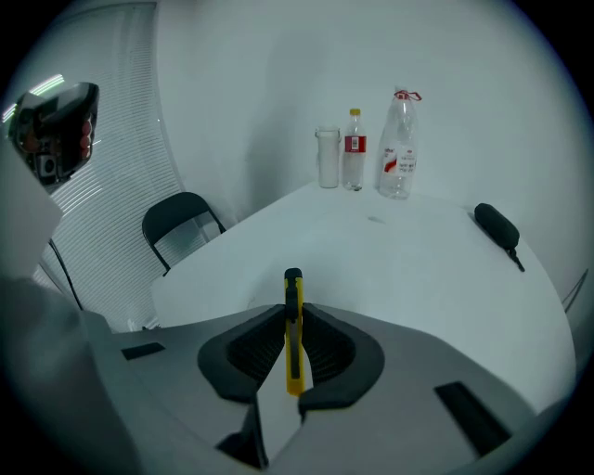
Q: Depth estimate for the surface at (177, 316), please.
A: 15.9 cm
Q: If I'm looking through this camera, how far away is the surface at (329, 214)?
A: 34.3 cm
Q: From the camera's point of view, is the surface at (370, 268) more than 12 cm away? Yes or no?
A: Yes
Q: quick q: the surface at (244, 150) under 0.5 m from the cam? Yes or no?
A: No
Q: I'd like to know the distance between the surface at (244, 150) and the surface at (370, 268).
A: 83.5 cm
